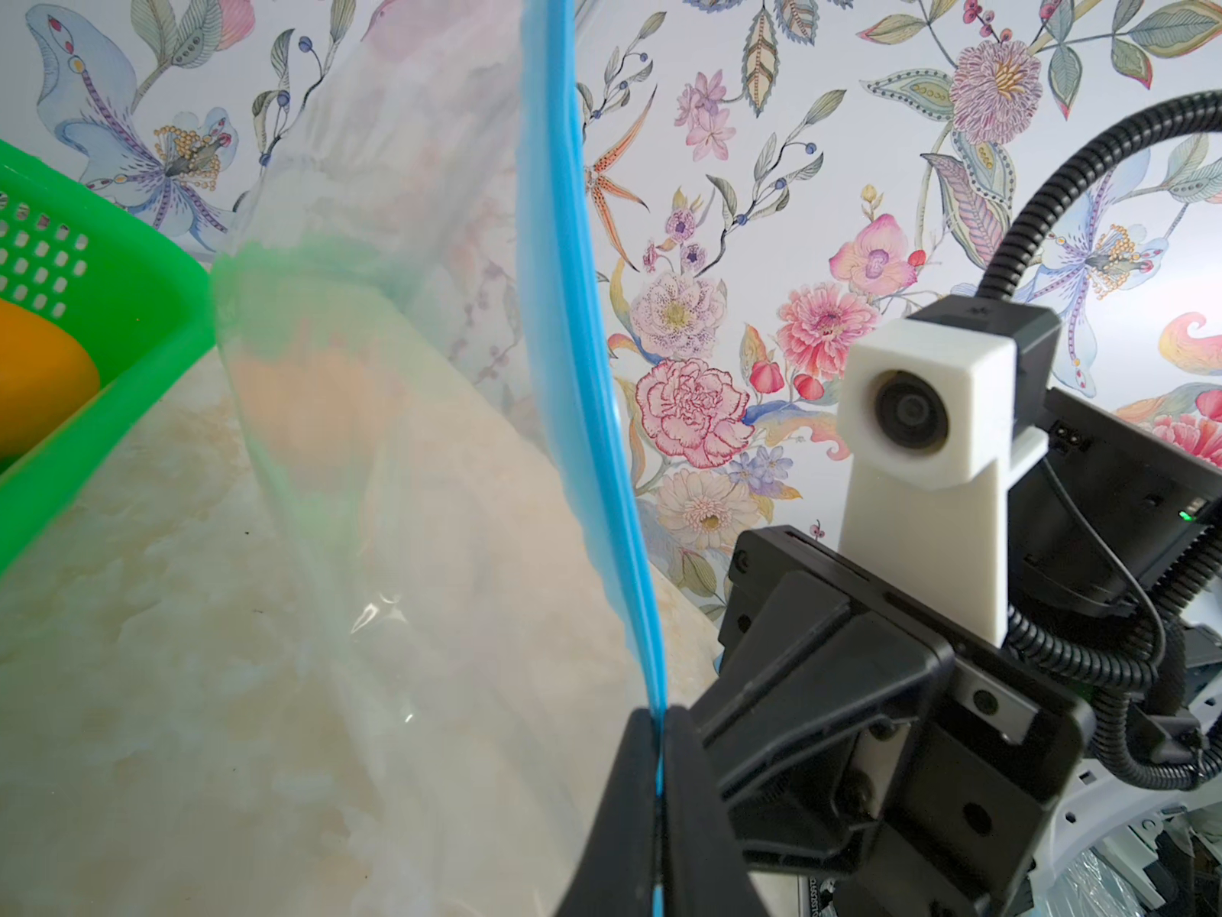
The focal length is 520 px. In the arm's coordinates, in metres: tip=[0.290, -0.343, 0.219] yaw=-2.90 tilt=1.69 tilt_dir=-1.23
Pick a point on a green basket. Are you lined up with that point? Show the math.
Green basket: at (54, 224)
Spot straight below the gripper: below the image
Gap right in the image: about -0.298 m
Gap up in the image: about 0.204 m
Image right, in the arm's axes = (cos(yaw), sin(yaw)) = (cos(-2.90), sin(-2.90)) = (-0.971, -0.239)
Image up, in the arm's axes = (-sin(yaw), cos(yaw)) = (0.239, -0.971)
Move = gap right * image right + gap up * image up = -0.298 * (-0.971, -0.239) + 0.204 * (0.239, -0.971) = (0.338, -0.127) m
Goal = tip + move = (0.290, -0.343) + (0.338, -0.127) = (0.628, -0.470) m
Length of the move = sqrt(0.338^2 + (-0.127)^2) = 0.361 m
Lined up (within 0.02 m)? 0.361 >= 0.02, so no
